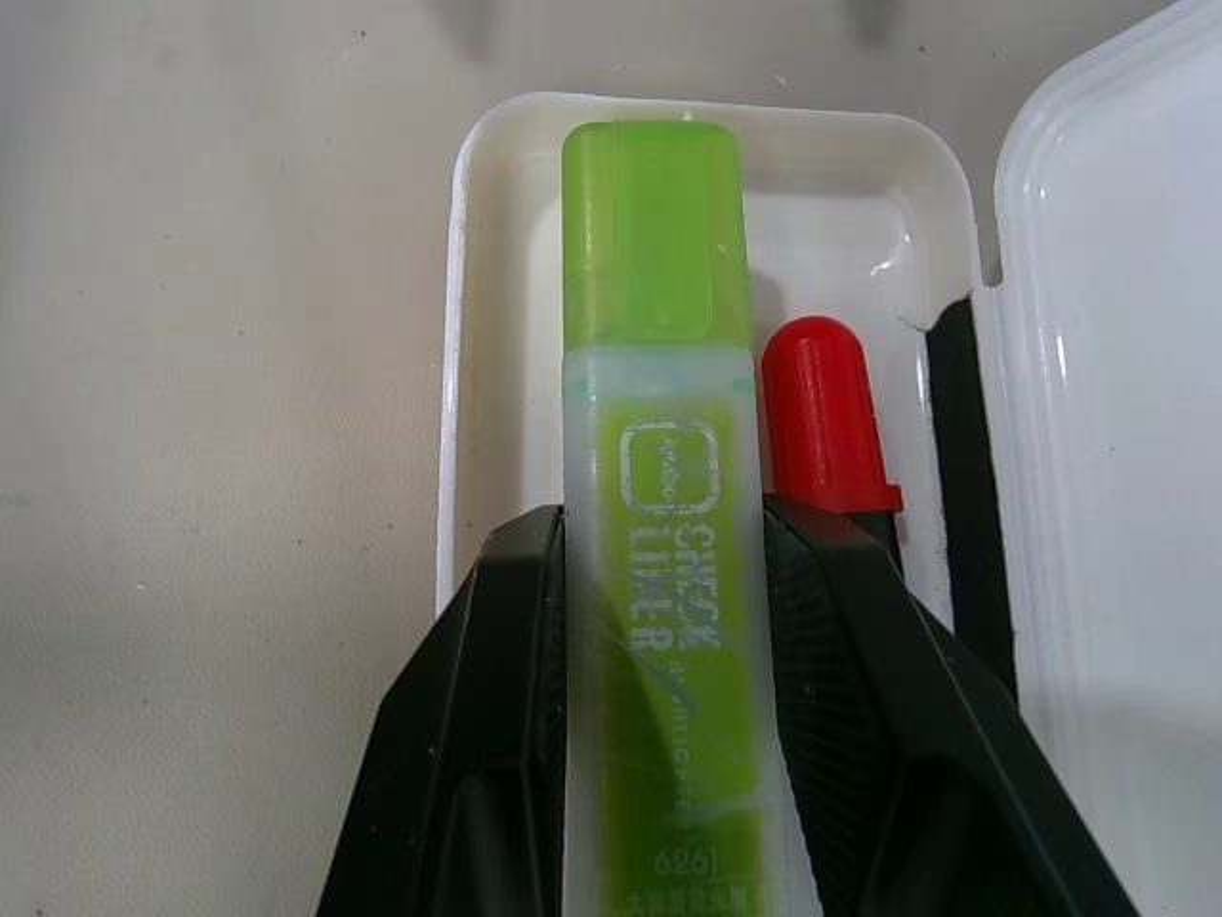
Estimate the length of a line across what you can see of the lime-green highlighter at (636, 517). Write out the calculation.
Real size ~ 2.2 cm
Opposite edges: (567, 519), (760, 516)
Size in pixels = sqrt((760 - 567)**2 + (519 - 516)**2) = 193 px
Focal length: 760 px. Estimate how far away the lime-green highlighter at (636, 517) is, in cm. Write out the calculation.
Depth = focal length * real size / size in pixels = 760 * 2.2 / 193 = 8.7 cm
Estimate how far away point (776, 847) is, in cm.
8.1
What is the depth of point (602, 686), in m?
0.08
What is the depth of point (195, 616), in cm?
12.3
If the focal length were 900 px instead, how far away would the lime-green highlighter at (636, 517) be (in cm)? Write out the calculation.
Depth = focal length * real size / size in pixels = 900 * 2.2 / 193 = 10.3 cm
